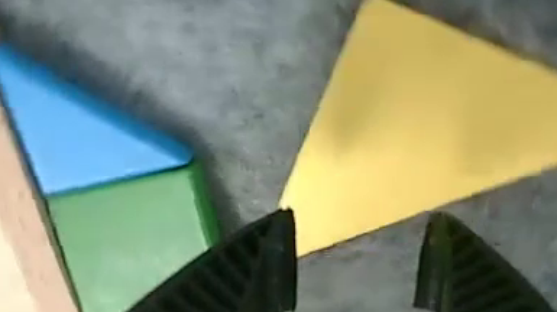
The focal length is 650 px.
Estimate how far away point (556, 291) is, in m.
0.16
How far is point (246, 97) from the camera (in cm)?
15.1
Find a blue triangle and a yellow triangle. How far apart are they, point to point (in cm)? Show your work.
Blue triangle: at (80, 143), depth ≈ 14.5 cm
Yellow triangle: at (430, 119), depth ≈ 14.3 cm
Gap across the image ≈ 7.8 cm
Depth gap = 14.5 - 14.3 = 0.2 cm
Straight-line distance = sqrt(gap across the image^2 + depth gap^2) = sqrt(7.8^2 + 0.2^2) = 7.8 cm
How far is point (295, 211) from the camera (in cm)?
15.1
